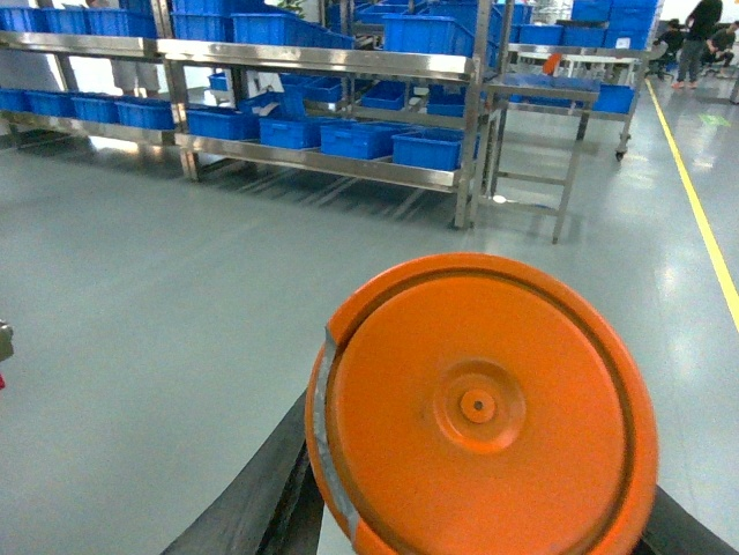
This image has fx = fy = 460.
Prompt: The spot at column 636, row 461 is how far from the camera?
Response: Roughly 0.06 meters

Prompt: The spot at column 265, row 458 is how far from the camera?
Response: Roughly 0.07 meters

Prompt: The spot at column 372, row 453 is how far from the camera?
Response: Roughly 0.07 meters

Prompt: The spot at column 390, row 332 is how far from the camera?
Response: Roughly 0.07 meters

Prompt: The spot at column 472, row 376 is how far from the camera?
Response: Roughly 0.07 meters

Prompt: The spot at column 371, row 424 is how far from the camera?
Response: Roughly 0.07 meters

